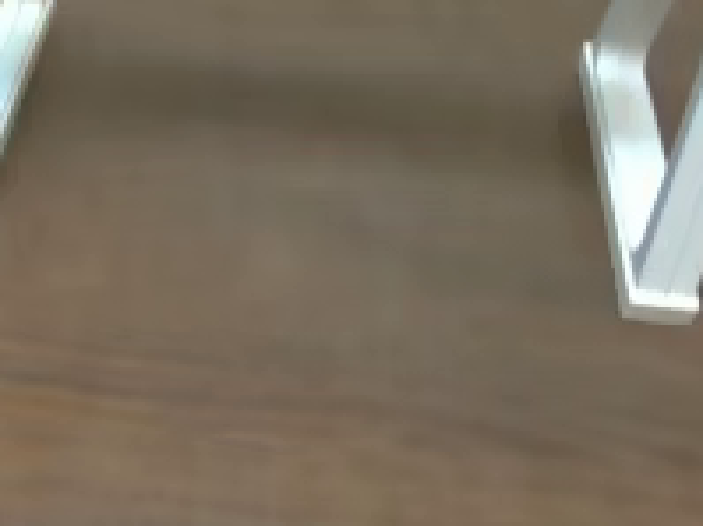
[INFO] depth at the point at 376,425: 43 cm.
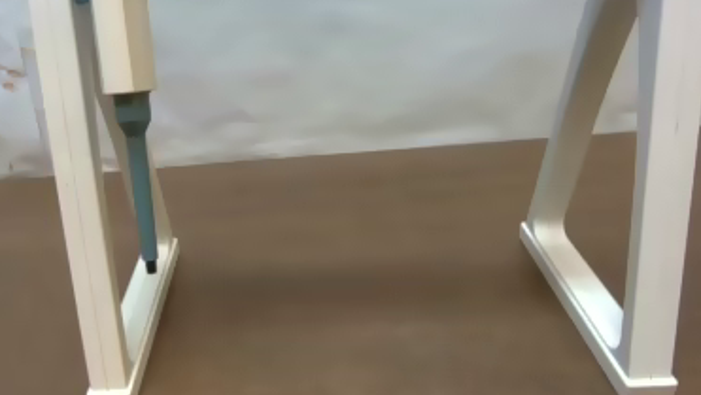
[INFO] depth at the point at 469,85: 62 cm.
